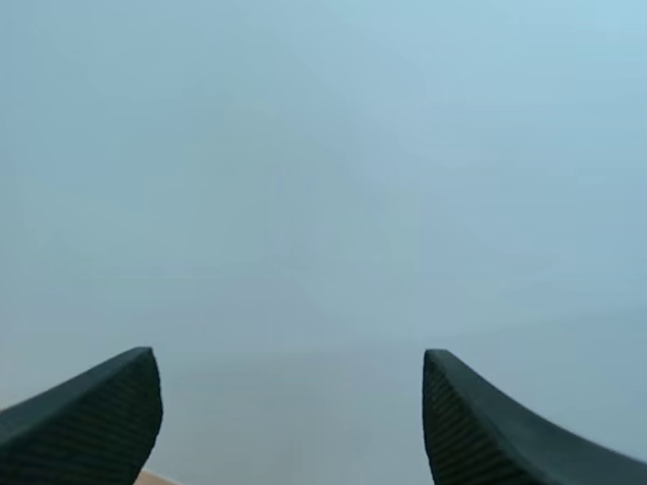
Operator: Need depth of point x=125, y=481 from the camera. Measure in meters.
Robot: 0.102 m
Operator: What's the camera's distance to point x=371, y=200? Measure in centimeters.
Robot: 32.7 cm
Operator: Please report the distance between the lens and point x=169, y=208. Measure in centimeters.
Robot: 37.6 cm
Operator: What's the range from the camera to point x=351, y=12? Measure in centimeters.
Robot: 27.5 cm
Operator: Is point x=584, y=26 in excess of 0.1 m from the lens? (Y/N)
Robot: Y
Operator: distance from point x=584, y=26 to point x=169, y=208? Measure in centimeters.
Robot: 30.6 cm
